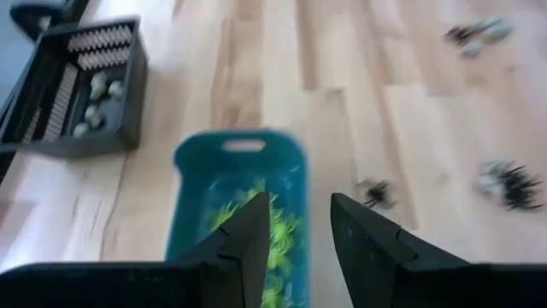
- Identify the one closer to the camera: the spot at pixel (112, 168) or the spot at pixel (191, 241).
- the spot at pixel (191, 241)
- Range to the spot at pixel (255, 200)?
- about 9.6 cm
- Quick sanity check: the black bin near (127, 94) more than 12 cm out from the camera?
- yes
